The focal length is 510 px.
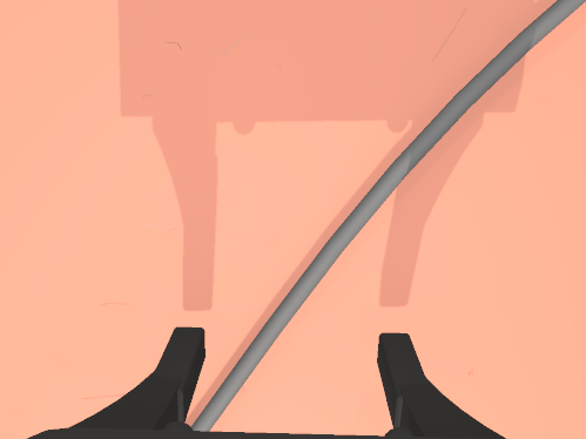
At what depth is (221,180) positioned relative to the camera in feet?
0.426

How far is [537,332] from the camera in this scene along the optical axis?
14.0cm

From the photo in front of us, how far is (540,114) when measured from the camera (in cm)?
12.8

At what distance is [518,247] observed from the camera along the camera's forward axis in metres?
0.135

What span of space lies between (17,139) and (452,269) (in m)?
0.117

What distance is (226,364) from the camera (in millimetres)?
140

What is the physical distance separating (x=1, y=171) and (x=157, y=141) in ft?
0.131

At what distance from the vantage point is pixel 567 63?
12.6cm

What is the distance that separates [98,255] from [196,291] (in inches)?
1.07

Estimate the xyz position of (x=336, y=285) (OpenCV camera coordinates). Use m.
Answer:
(0.012, 0.018, 0.136)

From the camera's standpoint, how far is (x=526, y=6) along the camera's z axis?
0.123m

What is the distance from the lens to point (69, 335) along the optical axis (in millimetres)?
137

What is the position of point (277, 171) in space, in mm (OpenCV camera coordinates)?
(-4, -12, 130)

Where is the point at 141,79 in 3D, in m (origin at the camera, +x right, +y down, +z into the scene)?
(-0.037, -0.035, 0.125)

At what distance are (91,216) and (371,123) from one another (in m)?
0.075

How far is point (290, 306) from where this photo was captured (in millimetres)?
132
